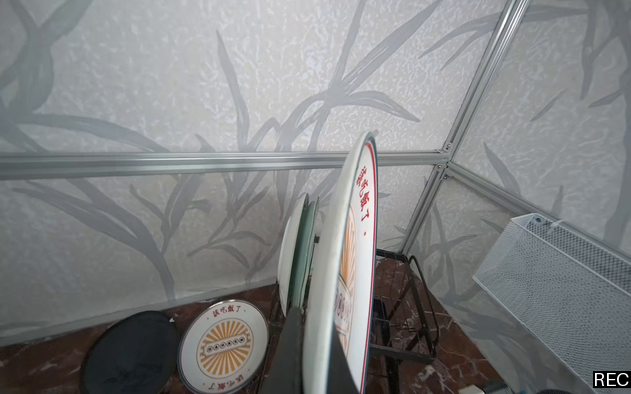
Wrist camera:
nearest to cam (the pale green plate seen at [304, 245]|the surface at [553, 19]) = the pale green plate seen at [304, 245]
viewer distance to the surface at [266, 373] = 496 mm
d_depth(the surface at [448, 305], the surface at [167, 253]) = 206 mm
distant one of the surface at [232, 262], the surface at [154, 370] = the surface at [232, 262]
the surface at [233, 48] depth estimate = 386 mm
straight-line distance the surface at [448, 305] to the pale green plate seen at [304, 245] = 703 mm
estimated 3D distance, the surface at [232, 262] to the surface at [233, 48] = 494 mm
